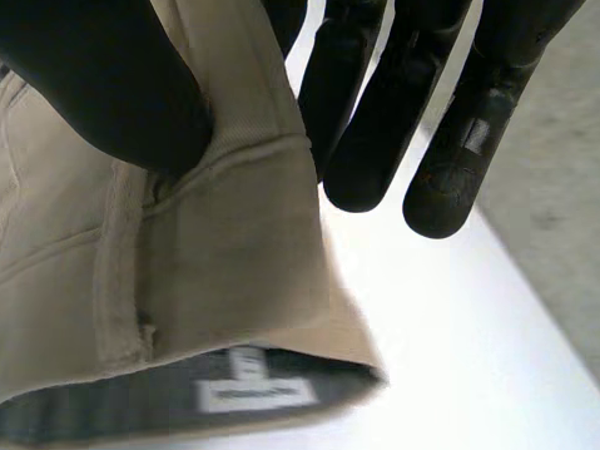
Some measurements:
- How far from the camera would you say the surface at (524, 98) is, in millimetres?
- The camera is 713 millimetres from the surface at (524, 98).
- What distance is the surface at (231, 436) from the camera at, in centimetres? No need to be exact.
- 24 centimetres from the camera.
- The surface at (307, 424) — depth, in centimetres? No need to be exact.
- About 28 centimetres.
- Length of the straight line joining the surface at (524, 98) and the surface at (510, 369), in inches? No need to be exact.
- The distance is about 16 inches.
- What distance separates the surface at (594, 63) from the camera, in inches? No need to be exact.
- I'd estimate 26 inches.
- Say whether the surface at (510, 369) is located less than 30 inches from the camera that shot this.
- Yes
